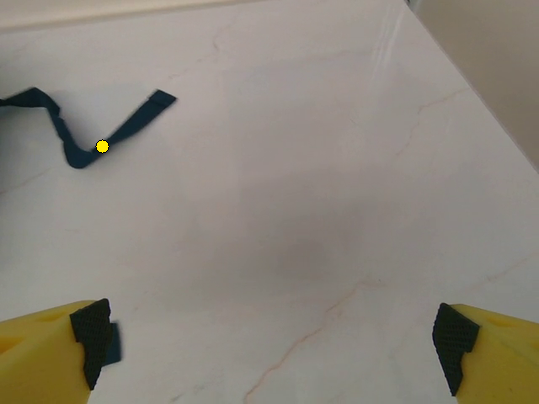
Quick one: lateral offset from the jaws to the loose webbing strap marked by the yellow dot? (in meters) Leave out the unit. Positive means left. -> 0.147
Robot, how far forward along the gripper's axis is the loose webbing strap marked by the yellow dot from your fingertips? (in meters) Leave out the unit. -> 0.206
